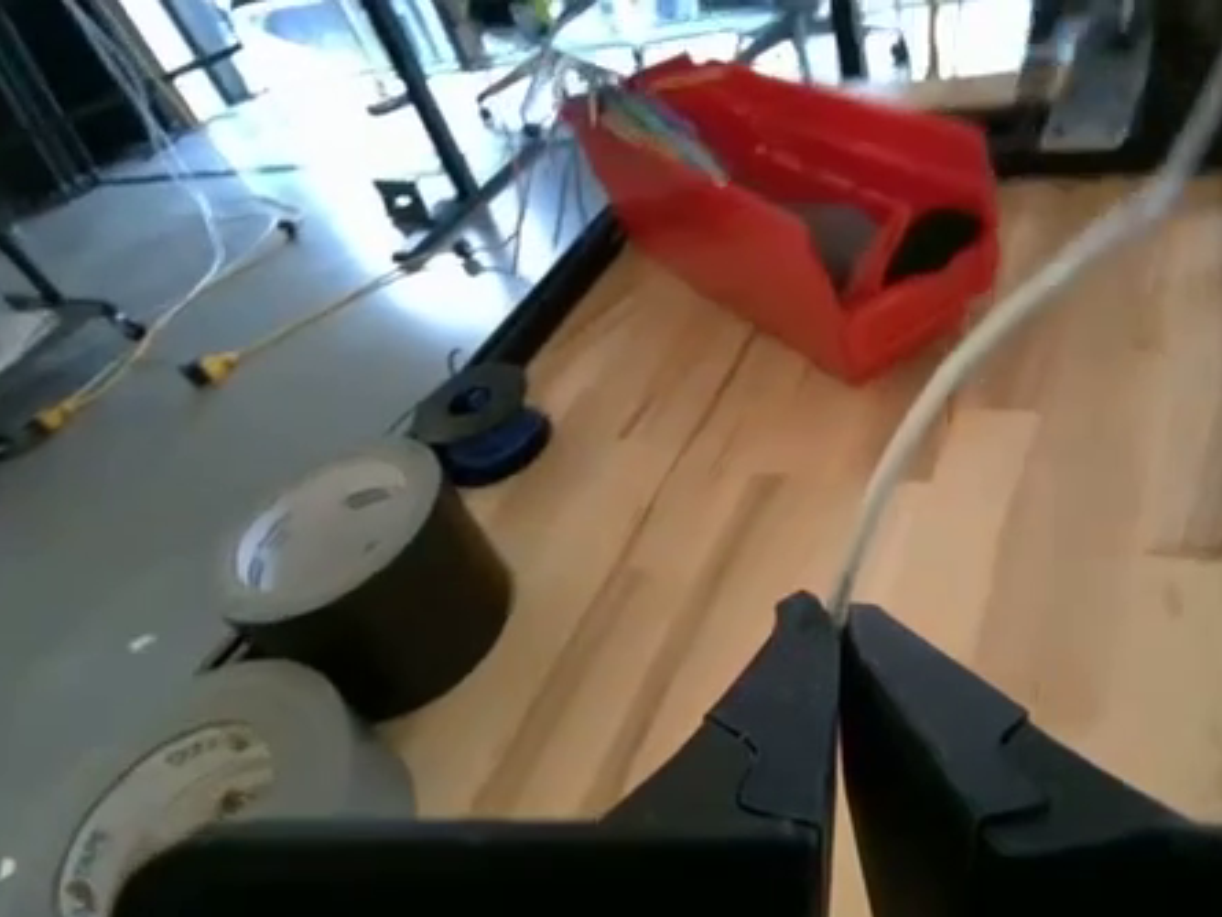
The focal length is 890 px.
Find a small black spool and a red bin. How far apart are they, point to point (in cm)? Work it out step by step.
Small black spool: pixel (481, 426), depth: about 47.5 cm
Red bin: pixel (811, 146), depth: about 52.8 cm
Difference in the image plane: about 24.9 cm
Depth difference = 52.8 - 47.5 = 5.3 cm
Straight-line distance = sqrt(difference in the image plane^2 + depth difference^2) = sqrt(24.9^2 + 5.3^2) = 25.5 cm
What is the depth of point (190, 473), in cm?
214.0
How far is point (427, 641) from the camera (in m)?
0.37
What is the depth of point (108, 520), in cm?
207.8
